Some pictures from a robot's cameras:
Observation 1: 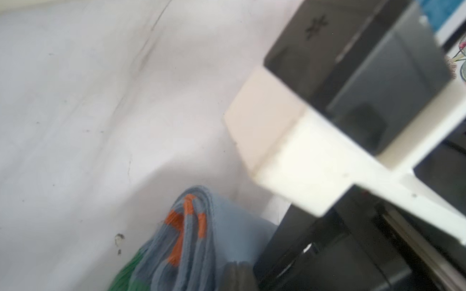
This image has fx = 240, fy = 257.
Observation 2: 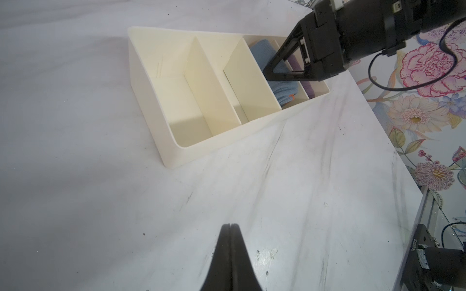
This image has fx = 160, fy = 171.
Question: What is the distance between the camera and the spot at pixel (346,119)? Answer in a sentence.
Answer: The spot at pixel (346,119) is at a depth of 44.4 cm.

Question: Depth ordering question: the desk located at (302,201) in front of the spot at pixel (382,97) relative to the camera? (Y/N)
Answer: Y

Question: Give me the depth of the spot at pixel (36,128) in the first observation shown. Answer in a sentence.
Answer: The distance between the lens and the spot at pixel (36,128) in the first observation shown is 11.2 cm.

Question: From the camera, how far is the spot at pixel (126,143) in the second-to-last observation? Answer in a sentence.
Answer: In camera coordinates, the spot at pixel (126,143) in the second-to-last observation has a depth of 13.4 cm.

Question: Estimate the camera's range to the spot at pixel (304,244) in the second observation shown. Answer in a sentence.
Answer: The camera is separated from the spot at pixel (304,244) in the second observation shown by 23.8 cm.

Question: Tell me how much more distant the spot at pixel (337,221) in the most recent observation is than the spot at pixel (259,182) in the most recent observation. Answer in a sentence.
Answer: From the camera, the spot at pixel (337,221) in the most recent observation is more distant than the spot at pixel (259,182) in the most recent observation by 5.0 cm.

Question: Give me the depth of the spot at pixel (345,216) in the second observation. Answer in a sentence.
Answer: Measured from the camera, the spot at pixel (345,216) in the second observation is 30.2 cm away.

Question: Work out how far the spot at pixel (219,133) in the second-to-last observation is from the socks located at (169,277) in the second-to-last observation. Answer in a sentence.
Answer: The straight-line distance between the spot at pixel (219,133) in the second-to-last observation and the socks located at (169,277) in the second-to-last observation is 9.1 cm.

